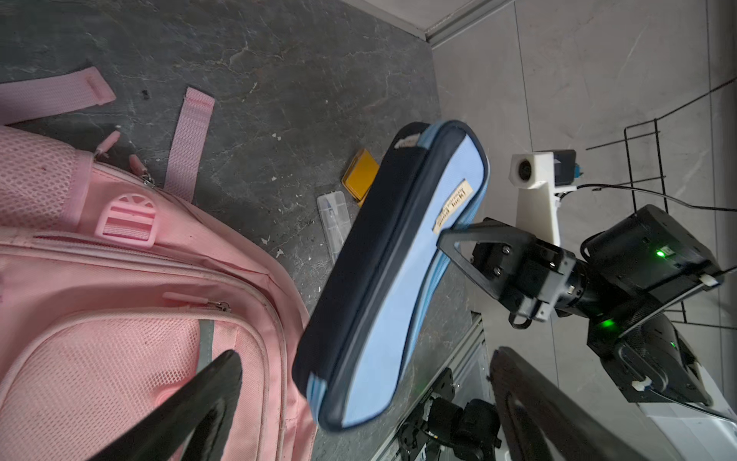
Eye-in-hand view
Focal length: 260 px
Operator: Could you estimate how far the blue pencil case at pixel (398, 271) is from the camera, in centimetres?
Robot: 16.8
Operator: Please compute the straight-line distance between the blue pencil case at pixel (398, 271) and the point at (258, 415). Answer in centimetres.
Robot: 18.0
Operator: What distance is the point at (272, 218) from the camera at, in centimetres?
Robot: 33.0
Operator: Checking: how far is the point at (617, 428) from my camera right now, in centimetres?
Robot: 59.0
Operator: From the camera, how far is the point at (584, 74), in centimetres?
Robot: 50.8
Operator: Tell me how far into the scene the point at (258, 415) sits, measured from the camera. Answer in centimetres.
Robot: 22.3
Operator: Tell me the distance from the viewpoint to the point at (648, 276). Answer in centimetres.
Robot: 22.1
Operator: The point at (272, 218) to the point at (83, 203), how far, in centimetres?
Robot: 16.9
